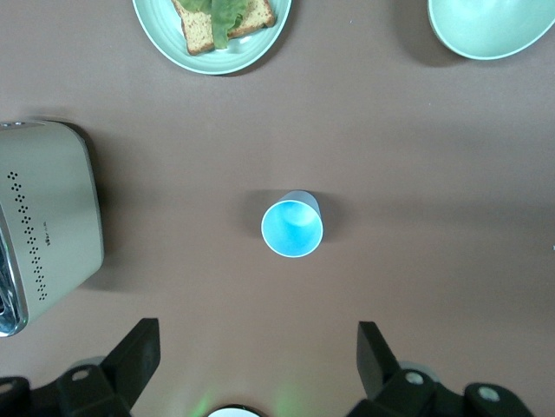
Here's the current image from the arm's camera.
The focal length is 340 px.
If I'm looking through this camera, how far away is the toaster at pixel (43,227)? No need to be exact. -> 42 cm.
Does the gap between the lens and the plate at pixel (165,30) exceed 70 cm? (yes/no) -> No.
Quick one: depth of the sky-blue cup at pixel (293,228)? No need to be exact. -> 50 cm.
Camera-to-pale green bowl at pixel (486,26) range? No need to be exact. -> 38 cm.
